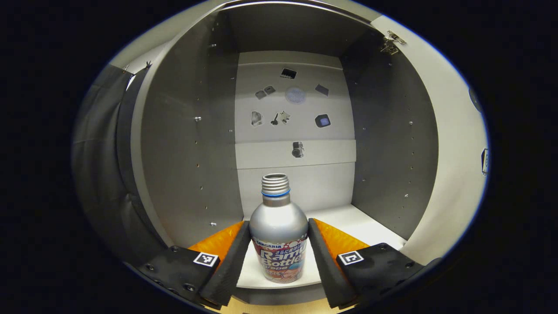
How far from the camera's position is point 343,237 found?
91mm

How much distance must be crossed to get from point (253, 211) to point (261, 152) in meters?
0.19

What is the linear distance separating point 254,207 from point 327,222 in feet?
0.65

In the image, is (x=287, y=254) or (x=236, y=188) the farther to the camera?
(x=236, y=188)

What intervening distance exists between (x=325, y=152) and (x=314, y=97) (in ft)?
0.60

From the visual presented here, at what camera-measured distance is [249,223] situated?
4.99 inches

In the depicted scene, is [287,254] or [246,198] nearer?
[287,254]

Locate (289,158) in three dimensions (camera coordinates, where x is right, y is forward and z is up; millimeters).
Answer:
(28, 346, 1)

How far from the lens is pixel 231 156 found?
1.020ft

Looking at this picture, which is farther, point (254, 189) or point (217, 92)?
point (254, 189)

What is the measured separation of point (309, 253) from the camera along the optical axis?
201 millimetres

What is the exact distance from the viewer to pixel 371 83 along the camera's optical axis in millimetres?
247

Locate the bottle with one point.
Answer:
[279,235]

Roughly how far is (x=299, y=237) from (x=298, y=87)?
0.40 meters

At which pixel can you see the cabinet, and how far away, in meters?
(183, 144), 0.127 meters

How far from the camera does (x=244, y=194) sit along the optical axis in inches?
13.81

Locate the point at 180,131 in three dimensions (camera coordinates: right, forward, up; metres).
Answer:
(-0.105, 0.121, 0.033)

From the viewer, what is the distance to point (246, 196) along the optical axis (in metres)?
0.35

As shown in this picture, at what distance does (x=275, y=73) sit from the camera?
348mm
